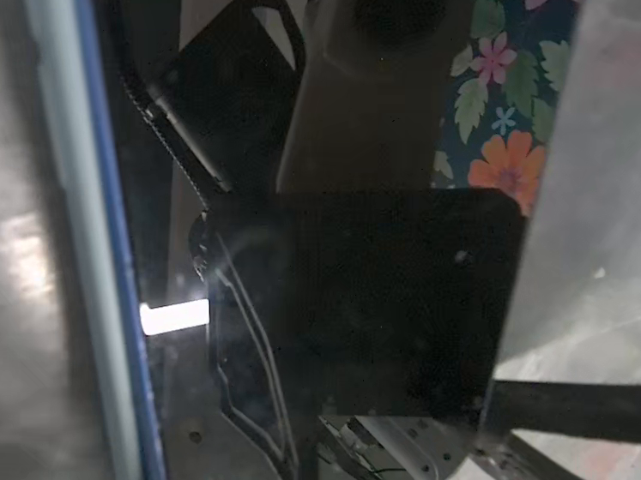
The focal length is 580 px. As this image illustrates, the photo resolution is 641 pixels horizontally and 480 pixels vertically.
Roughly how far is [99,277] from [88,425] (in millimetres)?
27

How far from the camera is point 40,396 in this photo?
7.3 cm

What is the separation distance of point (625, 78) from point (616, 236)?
5.4 cm

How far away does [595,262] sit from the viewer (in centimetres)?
18.6

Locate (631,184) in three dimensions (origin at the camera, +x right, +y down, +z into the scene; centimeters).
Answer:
(7.8, -1.3, 17.6)

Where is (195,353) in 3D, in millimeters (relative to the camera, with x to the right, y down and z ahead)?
(-18, 15, 77)

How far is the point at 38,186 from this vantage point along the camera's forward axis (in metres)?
0.061

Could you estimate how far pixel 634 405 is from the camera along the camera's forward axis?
0.438ft

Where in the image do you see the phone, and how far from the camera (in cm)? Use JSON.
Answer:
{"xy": [93, 219], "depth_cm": 6.4}

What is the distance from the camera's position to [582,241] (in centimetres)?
17.2

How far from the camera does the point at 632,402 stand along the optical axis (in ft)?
0.440

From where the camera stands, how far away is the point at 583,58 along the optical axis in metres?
0.130

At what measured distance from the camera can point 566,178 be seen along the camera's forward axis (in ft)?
0.489
